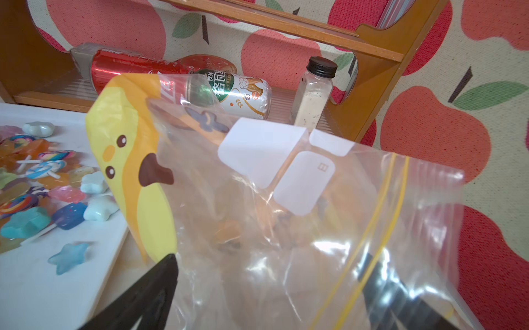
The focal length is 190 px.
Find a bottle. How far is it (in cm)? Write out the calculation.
Position in the image: (315, 88)
Edges: (298, 87), (328, 99)
Size in the image = √((328 − 298)² + (99 − 87)²) = 32 px
Physical size ≈ 5.0 cm
Depth = focal length × physical size / size in the image = 190 × 5.0 / 32 = 29.7 cm
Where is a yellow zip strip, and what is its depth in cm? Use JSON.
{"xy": [361, 286], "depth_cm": 15.3}
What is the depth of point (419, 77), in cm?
33.7
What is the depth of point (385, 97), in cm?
27.4
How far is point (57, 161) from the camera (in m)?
0.187
